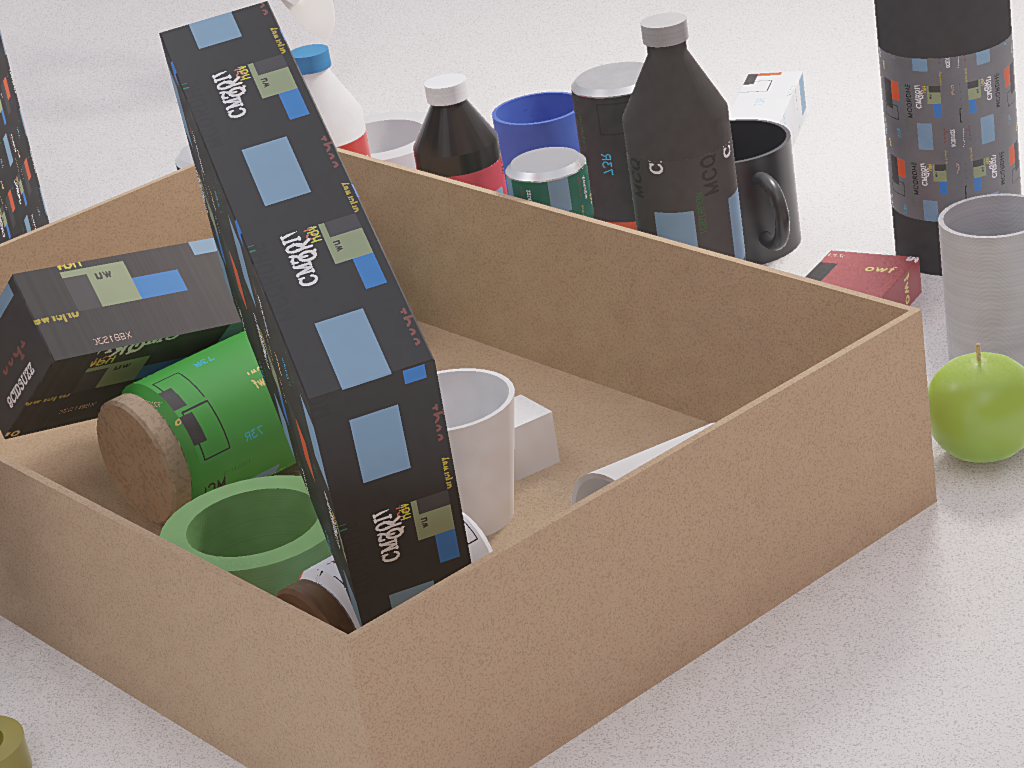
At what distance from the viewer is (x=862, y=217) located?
170.3 cm

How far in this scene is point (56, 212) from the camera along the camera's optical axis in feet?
6.455

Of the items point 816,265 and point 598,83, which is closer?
point 816,265

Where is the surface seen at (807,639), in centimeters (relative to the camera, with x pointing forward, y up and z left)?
(121.8, -13.2, -15.3)

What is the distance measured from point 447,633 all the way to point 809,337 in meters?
0.350

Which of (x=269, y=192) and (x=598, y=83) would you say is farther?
(x=598, y=83)

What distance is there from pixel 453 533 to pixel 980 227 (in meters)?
0.485

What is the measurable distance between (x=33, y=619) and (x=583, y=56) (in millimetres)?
967

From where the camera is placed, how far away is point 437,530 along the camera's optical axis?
1.135m

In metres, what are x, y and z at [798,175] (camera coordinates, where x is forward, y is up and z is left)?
(1.794, 0.159, -0.219)

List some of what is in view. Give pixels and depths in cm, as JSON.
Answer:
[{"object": "jar", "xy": [192, 430], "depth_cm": 138.8}]

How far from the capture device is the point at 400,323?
107.0 centimetres

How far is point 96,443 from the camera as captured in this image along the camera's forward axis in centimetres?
154.8

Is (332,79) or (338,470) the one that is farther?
(332,79)

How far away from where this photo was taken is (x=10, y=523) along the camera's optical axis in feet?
4.262

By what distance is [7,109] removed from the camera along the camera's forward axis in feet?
5.952

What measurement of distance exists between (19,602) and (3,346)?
0.171 m

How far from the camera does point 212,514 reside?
134.3 cm
